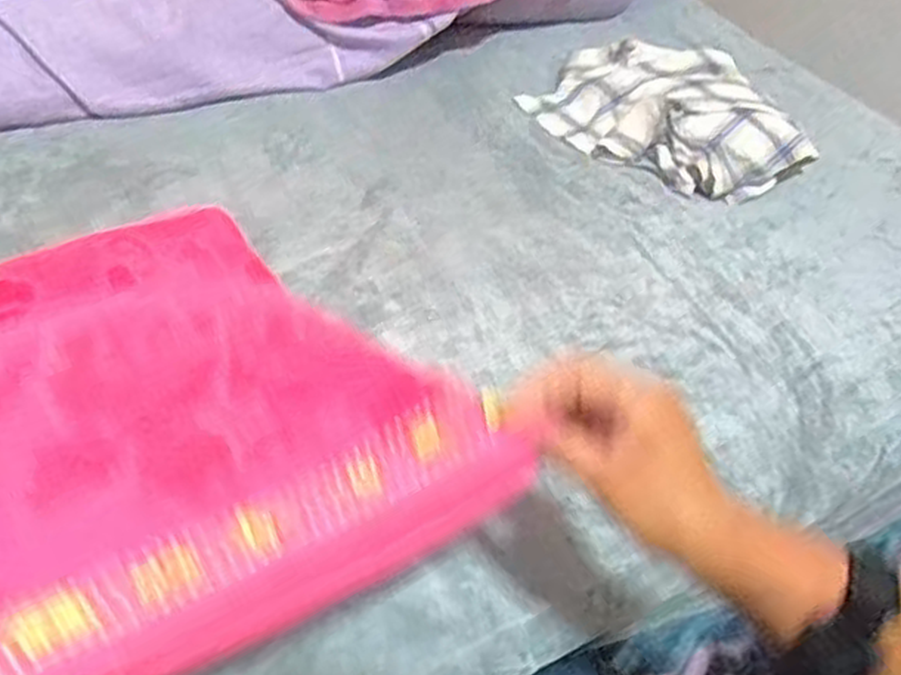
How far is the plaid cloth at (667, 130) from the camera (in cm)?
94.3
